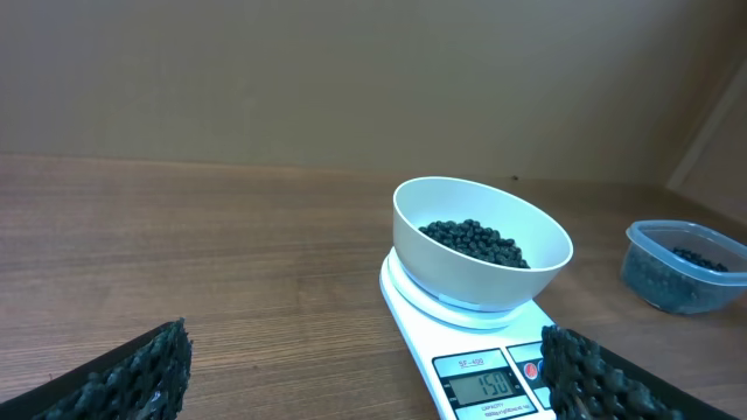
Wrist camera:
- Do we move right or left to line up with the round white bowl located at x=475, y=285?
- right
- Forward distance along the tool axis, fingertips to the round white bowl located at x=475, y=285?
- roughly 16.8 cm
